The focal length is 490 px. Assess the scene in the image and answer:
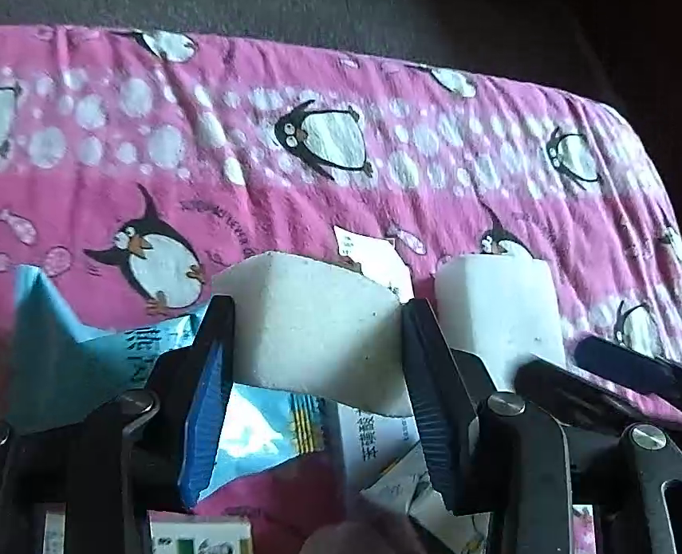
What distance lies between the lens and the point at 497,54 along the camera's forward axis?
1193mm

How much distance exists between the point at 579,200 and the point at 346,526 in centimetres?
25.5

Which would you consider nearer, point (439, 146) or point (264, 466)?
point (264, 466)

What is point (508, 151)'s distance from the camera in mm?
302

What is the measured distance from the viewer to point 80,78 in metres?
0.218

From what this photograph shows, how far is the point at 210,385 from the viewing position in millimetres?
89

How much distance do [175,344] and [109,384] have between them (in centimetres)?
2.8

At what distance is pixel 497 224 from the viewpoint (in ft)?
0.913

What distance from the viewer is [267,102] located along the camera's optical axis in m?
0.253

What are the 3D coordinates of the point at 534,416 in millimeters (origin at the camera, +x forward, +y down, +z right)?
(75, 24, 32)

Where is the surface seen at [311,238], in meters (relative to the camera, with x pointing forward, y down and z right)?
(0.236, -0.018, -0.014)

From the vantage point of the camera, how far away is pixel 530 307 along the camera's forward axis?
22.9cm

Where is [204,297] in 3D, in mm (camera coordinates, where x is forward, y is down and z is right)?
(210, 10, -59)

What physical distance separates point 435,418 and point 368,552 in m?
0.112

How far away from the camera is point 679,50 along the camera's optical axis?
3.286 feet

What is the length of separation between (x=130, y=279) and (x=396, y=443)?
0.432 ft

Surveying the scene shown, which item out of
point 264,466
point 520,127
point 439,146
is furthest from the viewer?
point 520,127

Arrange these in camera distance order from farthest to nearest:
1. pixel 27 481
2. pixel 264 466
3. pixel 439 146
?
pixel 439 146, pixel 264 466, pixel 27 481

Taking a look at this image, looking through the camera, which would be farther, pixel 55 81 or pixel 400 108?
pixel 400 108

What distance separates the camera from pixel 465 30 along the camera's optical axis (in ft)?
3.888

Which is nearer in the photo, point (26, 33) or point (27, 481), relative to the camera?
point (27, 481)

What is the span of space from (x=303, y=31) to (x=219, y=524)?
3.418 feet

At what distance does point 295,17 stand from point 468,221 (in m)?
0.925
